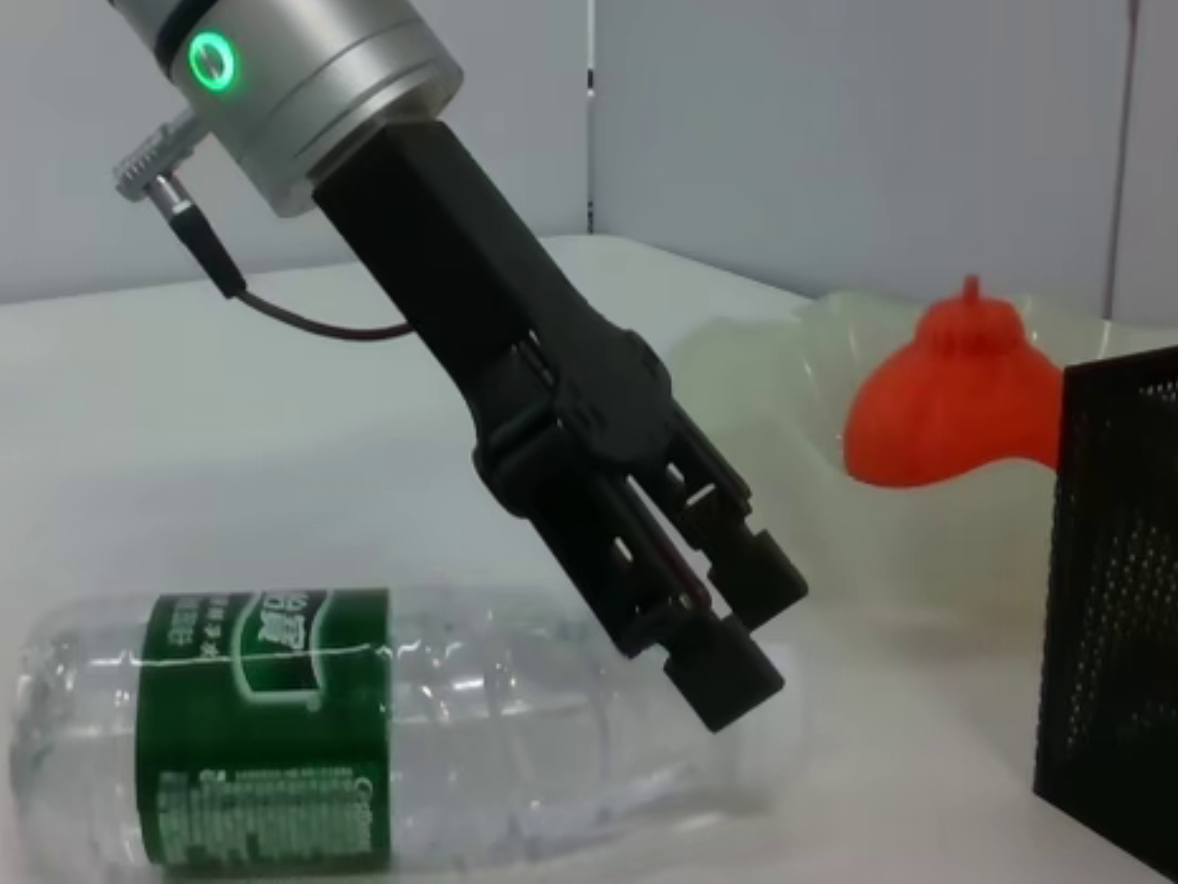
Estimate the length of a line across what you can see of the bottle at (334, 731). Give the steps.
Physical span ≈ 20.3 cm
Endpoints: (10, 745), (800, 713)
Span in pixels = √((800 − 10)² + (745 − 713)²) = 791 px
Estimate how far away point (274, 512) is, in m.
0.570
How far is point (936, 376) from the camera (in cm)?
53.0
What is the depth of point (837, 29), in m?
0.828
